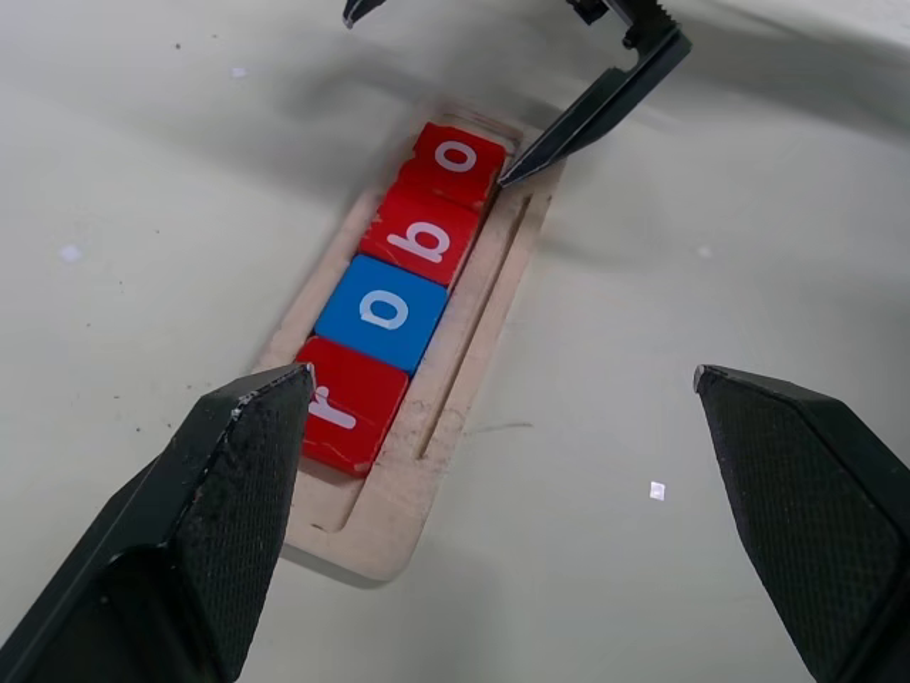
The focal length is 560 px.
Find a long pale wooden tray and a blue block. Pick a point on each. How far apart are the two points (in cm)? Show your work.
Long pale wooden tray: pixel (361, 525), depth: about 14.3 cm
Blue block: pixel (384, 312), depth: about 16.6 cm
Difference across the image: about 5.6 cm
Depth difference = 16.6 - 14.3 = 2.3 cm
Distance = sqrt(difference across the image^2 + depth difference^2) = sqrt(5.6^2 + 2.3^2) = 6.1 cm
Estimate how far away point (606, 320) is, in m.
0.183
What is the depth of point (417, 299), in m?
0.170
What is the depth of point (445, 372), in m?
0.164
